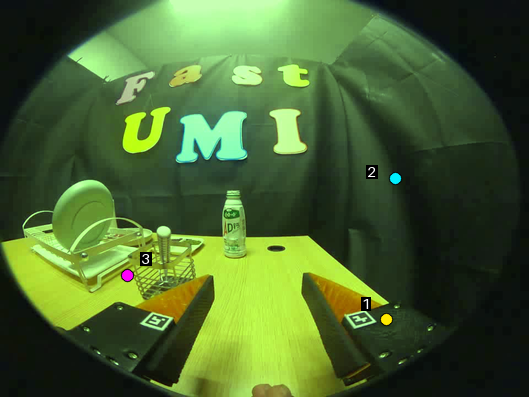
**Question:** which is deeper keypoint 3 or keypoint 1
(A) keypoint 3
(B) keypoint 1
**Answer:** A

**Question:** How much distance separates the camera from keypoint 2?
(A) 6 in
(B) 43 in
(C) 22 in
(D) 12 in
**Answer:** C

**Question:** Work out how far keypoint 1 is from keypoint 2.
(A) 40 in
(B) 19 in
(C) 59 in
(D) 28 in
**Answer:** D

